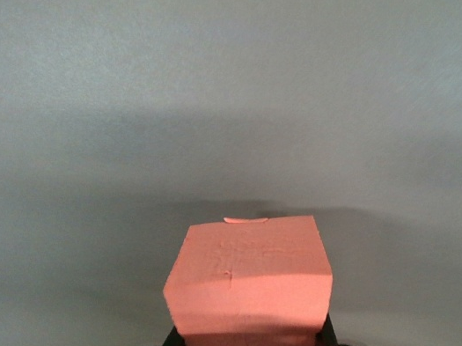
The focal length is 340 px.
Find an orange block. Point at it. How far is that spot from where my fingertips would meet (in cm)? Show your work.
Where the fingertips would meet: pixel (256, 320), depth: about 16.4 cm
Orange block: pixel (247, 291), depth: about 11.9 cm
Forward = object depth - fingertip depth = 11.9 - 16.4 = -4.5 cm
Right of the fingertips: about 0.0 cm
Down from the fingertips: about -2.6 cm
Total distance = sqrt(forward^2 + right^2 + down^2) = sqrt((-4.5)^2 + 0.0^2 + (-2.6)^2) = 5.2 cm
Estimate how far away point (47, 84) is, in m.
0.222
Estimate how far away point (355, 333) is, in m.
0.238
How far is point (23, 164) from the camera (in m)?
0.240
